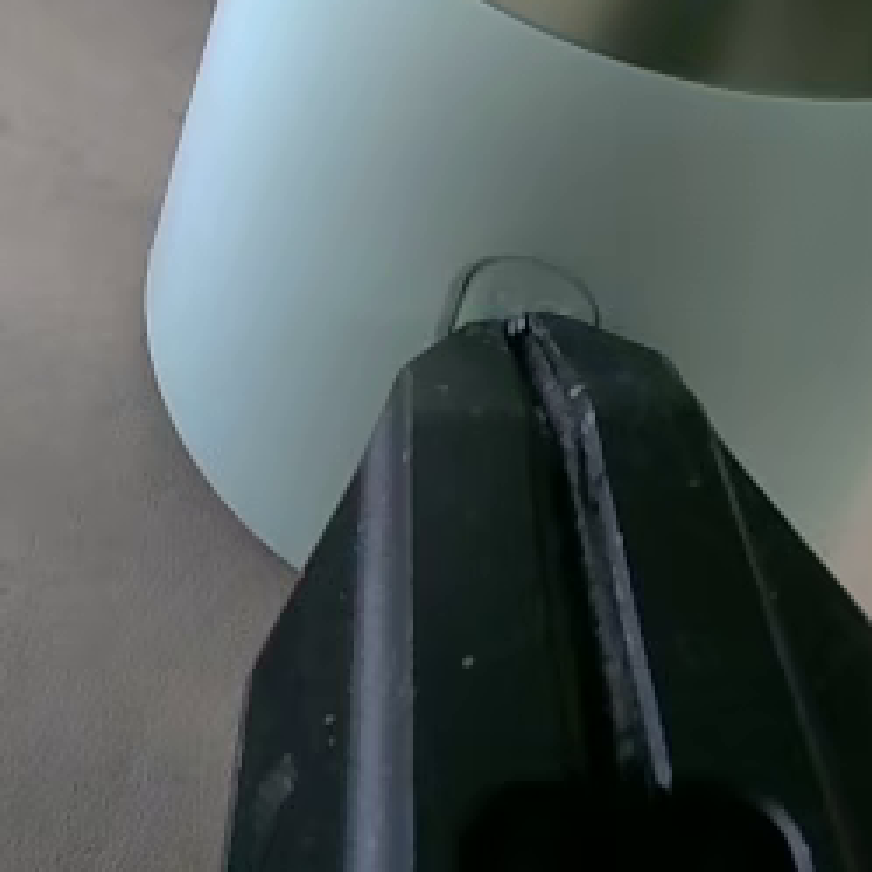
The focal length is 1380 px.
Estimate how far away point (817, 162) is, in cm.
9.8
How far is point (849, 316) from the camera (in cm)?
11.0
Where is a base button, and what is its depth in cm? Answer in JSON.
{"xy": [520, 288], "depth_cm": 10.2}
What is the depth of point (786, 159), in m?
0.10
